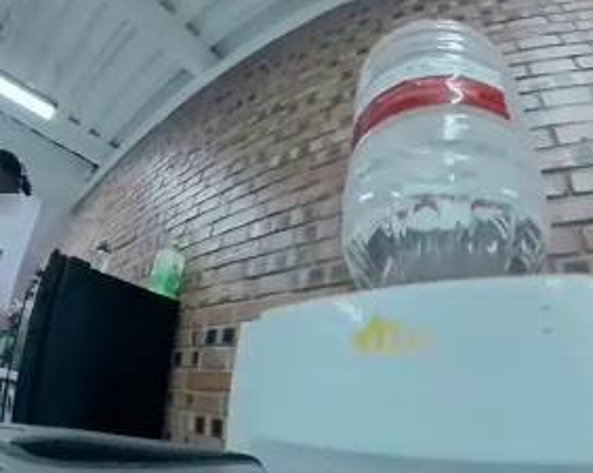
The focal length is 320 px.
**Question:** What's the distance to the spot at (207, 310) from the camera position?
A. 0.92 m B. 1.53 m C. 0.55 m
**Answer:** A

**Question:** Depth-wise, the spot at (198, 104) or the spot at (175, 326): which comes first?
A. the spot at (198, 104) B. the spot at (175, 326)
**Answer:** B

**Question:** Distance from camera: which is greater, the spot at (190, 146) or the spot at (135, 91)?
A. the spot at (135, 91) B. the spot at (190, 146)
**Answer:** A

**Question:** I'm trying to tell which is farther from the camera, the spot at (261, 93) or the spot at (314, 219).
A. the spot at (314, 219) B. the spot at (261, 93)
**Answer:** B

